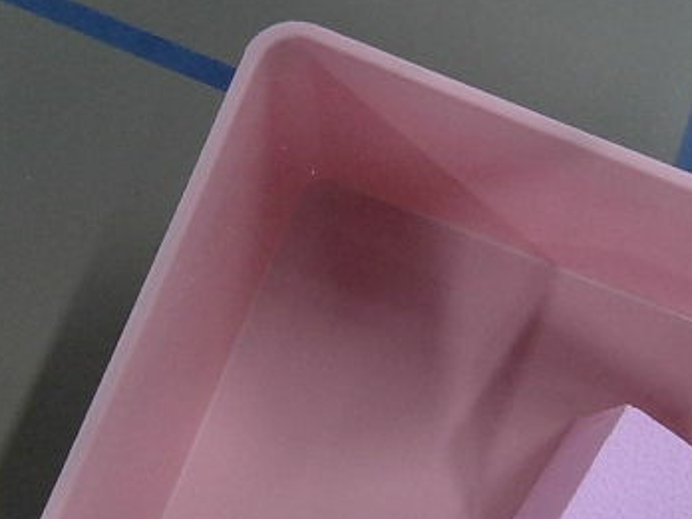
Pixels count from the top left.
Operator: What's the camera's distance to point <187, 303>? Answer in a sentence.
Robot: It's roughly 261 millimetres from the lens.
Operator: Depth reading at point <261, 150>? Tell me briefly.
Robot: 277 millimetres or so.
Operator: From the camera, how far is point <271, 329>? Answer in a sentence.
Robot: Its depth is about 331 millimetres.
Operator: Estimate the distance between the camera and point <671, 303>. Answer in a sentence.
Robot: The depth is 324 millimetres.
